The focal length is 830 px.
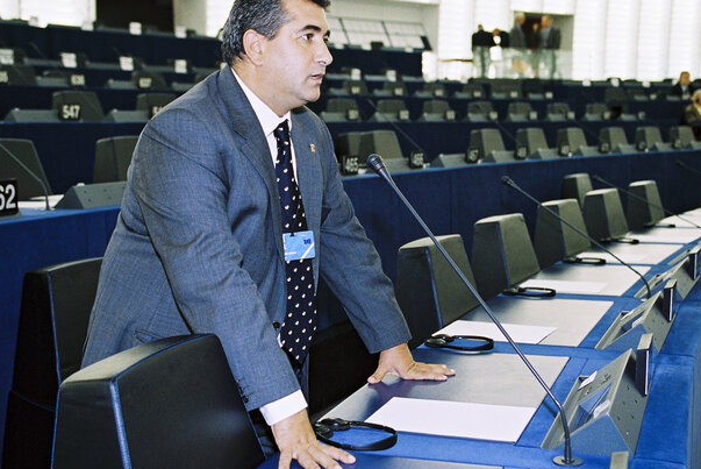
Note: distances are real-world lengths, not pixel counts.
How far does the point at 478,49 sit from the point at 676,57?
6.82 metres

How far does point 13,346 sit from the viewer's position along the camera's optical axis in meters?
2.27

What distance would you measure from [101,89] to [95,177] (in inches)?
118

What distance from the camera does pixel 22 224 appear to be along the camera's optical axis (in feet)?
7.64

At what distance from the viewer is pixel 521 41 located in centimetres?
1520

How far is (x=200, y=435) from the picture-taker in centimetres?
109

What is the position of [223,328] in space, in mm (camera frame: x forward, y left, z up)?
(1227, 187, -139)

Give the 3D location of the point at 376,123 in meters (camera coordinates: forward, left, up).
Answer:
(6.95, -0.21, 0.92)

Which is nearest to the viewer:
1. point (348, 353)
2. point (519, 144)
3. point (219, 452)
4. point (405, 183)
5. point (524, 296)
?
point (219, 452)

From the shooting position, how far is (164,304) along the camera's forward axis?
1.41 meters

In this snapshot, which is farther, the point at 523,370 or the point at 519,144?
the point at 519,144

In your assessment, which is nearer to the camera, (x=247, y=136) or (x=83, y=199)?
(x=247, y=136)

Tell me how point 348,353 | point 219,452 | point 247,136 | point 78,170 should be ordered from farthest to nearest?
point 78,170 → point 348,353 → point 247,136 → point 219,452

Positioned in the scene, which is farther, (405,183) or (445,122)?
(445,122)

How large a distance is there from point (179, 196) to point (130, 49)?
905cm

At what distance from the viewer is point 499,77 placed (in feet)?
44.7

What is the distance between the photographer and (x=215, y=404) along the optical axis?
3.79 feet

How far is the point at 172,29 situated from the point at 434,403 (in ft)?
48.7

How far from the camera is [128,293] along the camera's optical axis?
55.6 inches

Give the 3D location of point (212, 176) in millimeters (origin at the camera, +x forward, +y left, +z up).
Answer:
(1301, 217, 91)

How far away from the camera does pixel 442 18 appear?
648 inches

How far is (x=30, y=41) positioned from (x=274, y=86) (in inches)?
334

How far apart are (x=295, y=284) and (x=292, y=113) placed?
13.4 inches
